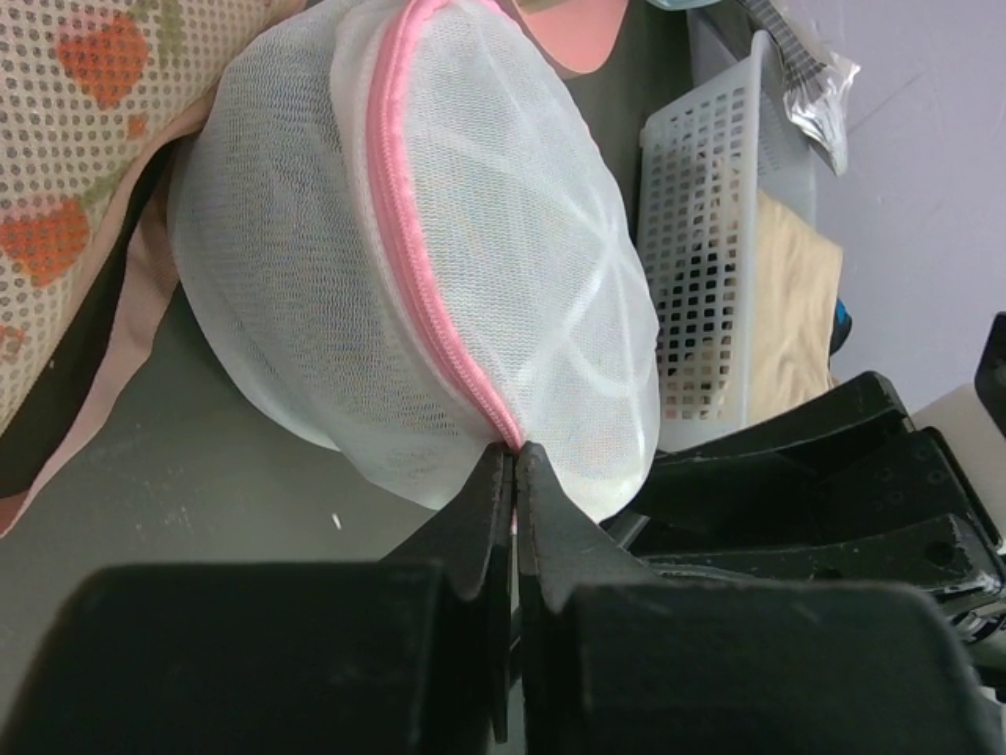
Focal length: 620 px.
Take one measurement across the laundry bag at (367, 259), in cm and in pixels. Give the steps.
Physical size ≈ 14.0 cm
Edge pixels: (176, 259), (637, 259)
Size in pixels = 637 - 176 = 461 px
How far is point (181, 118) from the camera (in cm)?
16.2
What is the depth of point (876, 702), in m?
0.030
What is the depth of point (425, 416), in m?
0.145
